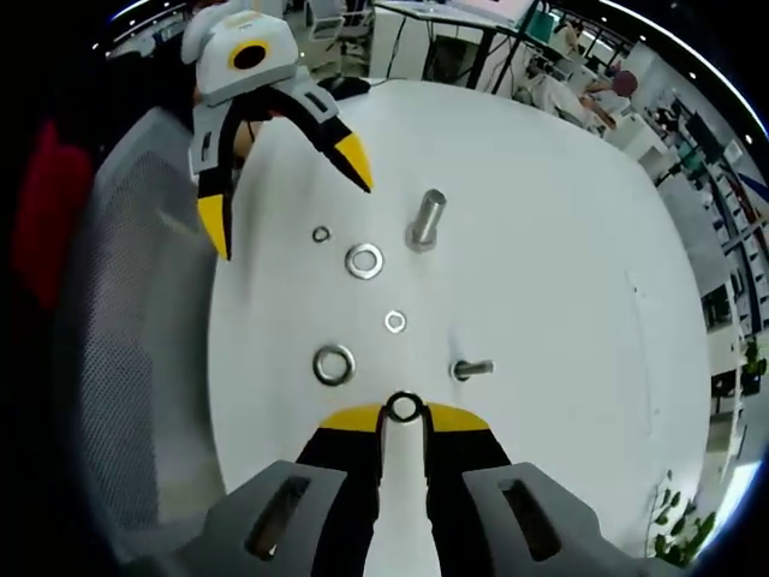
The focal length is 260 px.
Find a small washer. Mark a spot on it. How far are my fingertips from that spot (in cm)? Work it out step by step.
Where the fingertips would meet: at (400, 411), depth: about 12.5 cm
Small washer: at (367, 247), depth: about 24.3 cm
Ahead = object depth - fingertip depth = 24.3 - 12.5 = 11.8 cm
Right of the fingertips: about -2.9 cm
Down from the fingertips: about -10.7 cm
Total distance = sqrt(ahead^2 + right^2 + down^2) = sqrt(11.8^2 + (-2.9)^2 + (-10.7)^2) = 16.2 cm
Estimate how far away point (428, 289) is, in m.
0.236
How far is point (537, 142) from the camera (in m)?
0.361
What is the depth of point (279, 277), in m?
0.225
